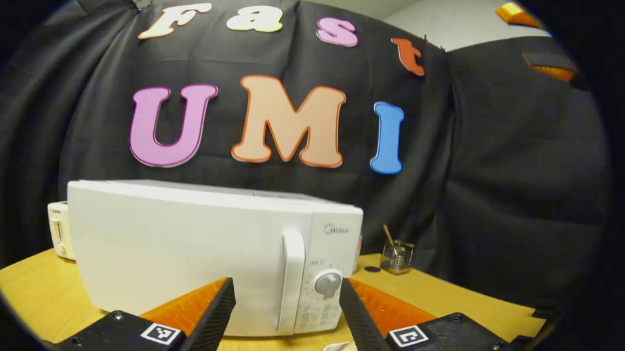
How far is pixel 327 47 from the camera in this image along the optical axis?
693 millimetres

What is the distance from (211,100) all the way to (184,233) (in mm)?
513

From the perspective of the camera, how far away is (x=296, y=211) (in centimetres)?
23.4

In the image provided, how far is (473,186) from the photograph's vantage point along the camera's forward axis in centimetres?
73.3

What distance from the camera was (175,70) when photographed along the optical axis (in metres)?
0.535

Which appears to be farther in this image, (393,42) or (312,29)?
(393,42)

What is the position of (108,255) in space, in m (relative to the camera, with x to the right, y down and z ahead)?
(-0.248, 0.108, 0.159)

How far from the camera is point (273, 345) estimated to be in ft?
0.696

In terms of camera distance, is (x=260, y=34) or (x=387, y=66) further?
(x=387, y=66)

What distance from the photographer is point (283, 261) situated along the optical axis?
0.228 metres

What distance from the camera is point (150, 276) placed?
0.580ft

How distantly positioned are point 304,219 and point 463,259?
3.007ft

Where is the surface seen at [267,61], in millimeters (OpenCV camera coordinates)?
(-135, -431, 613)

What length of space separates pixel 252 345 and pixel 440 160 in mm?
956

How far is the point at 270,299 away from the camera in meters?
0.224

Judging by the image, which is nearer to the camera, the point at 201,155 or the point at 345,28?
the point at 201,155

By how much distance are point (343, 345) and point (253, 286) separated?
154 mm
